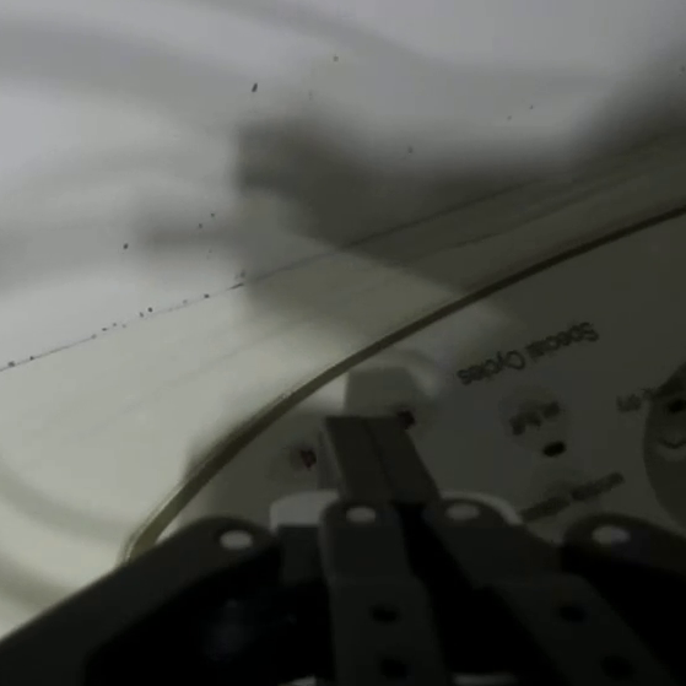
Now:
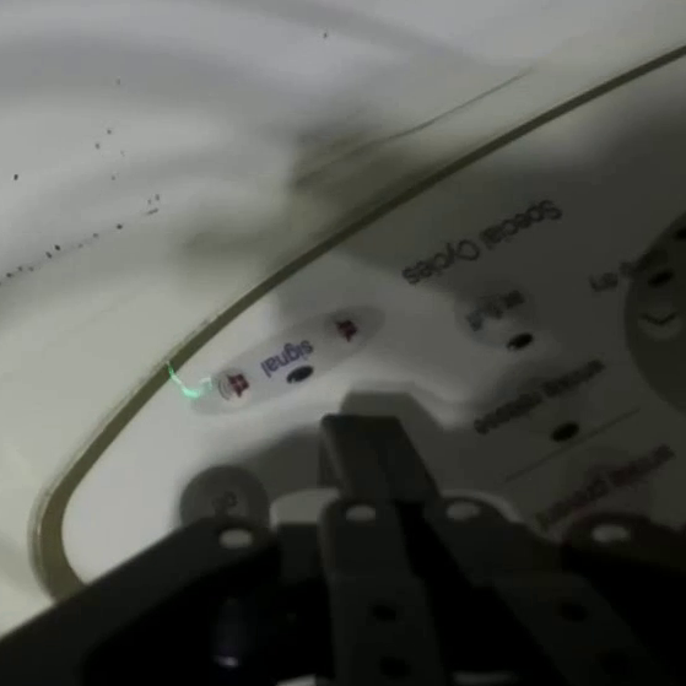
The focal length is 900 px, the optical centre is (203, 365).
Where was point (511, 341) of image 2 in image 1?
[546, 448]
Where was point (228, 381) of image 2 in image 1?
[300, 454]
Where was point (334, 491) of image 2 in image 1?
on the gripper
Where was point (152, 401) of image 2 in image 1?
[231, 465]
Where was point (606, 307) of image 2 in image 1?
[629, 426]
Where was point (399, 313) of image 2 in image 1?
[452, 411]
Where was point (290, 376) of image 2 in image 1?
hidden
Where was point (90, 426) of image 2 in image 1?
[174, 481]
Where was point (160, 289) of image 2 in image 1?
[241, 361]
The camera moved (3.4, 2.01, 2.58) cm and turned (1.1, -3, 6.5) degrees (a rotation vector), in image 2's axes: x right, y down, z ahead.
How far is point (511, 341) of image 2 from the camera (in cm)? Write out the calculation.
In image 1: (546, 448)
Lens distortion: small
Corrected for the turn = (546, 448) rotated by (-1.1, 3, -6.5) degrees = (610, 424)
Parallax in x = 610 - 511 = 99 px
Pixels from centre = 610 - 203 = 407 px
Depth = (focal length * move right - pixels from centre * move ahead) / parallax = (900 * 3.4 - 407 * 2.58) / 99 = (3060 - 1050.06) / 99 = 2009.94 / 99 = 20.3 cm
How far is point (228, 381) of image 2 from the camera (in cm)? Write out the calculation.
In image 1: (300, 454)
Lens distortion: small
Corrected for the turn = (300, 454) rotated by (-1.1, 3, -6.5) degrees = (359, 458)
Parallax in x = 359 - 228 = 131 px
Pixels from centre = 359 - 203 = 156 px
Depth = (focal length * move right - pixels from centre * move ahead) / parallax = (900 * 3.4 - 156 * 2.58) / 131 = (3060 - 402.48) / 131 = 2657.52 / 131 = 20.3 cm
